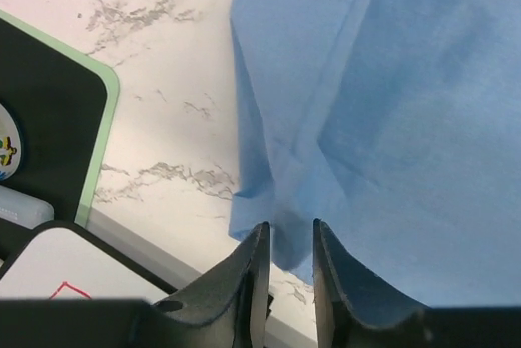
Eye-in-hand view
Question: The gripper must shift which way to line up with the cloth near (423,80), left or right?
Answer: right

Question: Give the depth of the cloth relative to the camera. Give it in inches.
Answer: 7.7 in

